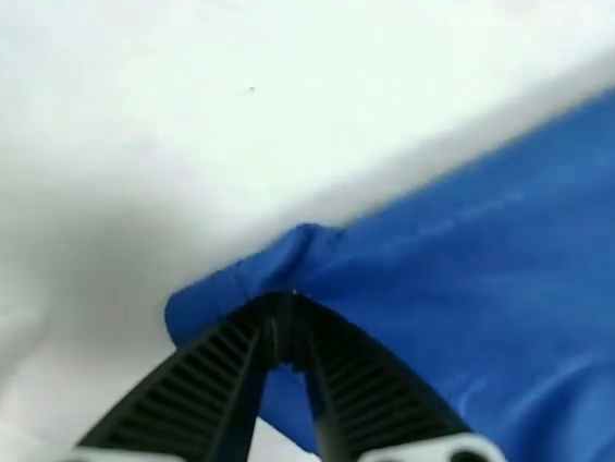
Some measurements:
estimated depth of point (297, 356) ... 11.4 centimetres
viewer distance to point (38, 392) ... 12.0 centimetres
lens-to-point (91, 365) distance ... 11.8 centimetres
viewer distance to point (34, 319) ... 10.8 centimetres
